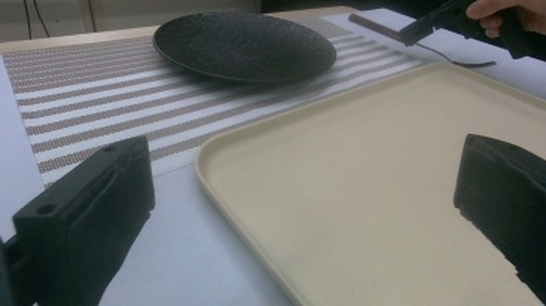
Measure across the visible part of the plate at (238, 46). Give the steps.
Real size ~ 20.5 cm
Edge pixels: (153, 39), (336, 54)
Apparent size = sqrt((336 - 153)**2 + (54 - 39)**2) = 184 px
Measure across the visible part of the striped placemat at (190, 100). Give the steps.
Real size ~ 34.0 cm
Edge pixels: (24, 120), (373, 80)
Apparent size = sqrt((373 - 24)**2 + (120 - 80)**2) = 351 px
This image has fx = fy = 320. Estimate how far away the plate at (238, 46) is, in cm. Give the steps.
Distance from the camera = focal length * real size / apparent size = 320 * 20.5 / 184 = 35.7 cm
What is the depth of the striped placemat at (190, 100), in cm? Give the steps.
Distance from the camera = focal length * real size / apparent size = 320 * 34.0 / 351 = 31.0 cm
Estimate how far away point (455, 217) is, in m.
0.215
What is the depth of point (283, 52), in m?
0.396
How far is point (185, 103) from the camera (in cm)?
29.3
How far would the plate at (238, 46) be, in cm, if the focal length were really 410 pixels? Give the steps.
Distance from the camera = focal length * real size / apparent size = 410 * 20.5 / 184 = 45.7 cm
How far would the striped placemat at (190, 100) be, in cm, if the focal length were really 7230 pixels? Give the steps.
Distance from the camera = focal length * real size / apparent size = 7230 * 34.0 / 351 = 700.3 cm
